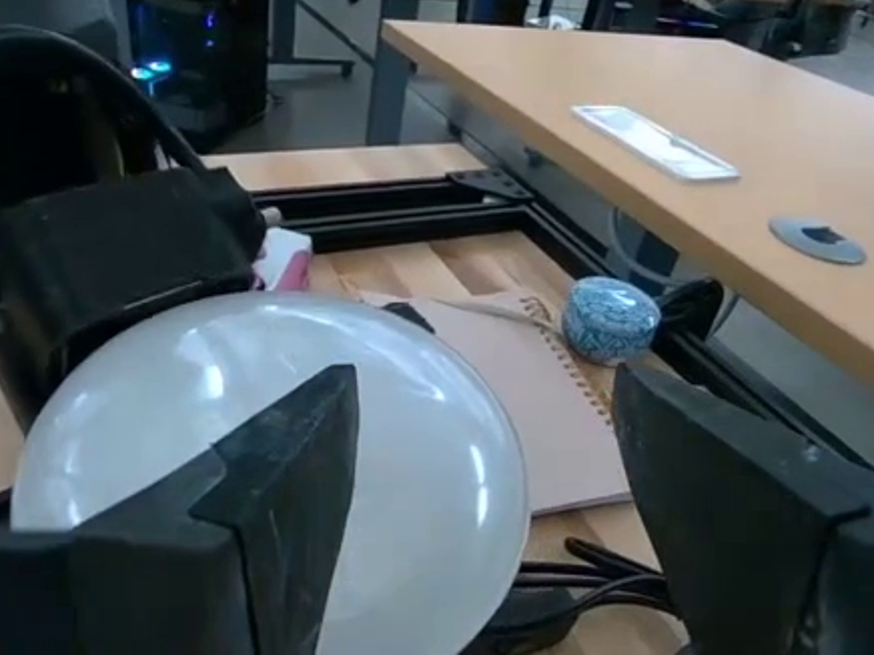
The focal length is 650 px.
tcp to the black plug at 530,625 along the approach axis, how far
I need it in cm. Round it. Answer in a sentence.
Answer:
The axial distance from the jaws to the black plug at 530,625 is 10 centimeters.
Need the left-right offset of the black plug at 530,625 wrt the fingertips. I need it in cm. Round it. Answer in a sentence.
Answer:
The side offset from the fingertips to the black plug at 530,625 works out to 3 centimeters to the right.
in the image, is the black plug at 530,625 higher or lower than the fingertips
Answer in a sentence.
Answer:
The black plug at 530,625 is lower in the image.
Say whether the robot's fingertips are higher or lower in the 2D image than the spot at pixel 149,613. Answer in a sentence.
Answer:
In the 2D image, the robot's fingertips appear higher than the spot at pixel 149,613.
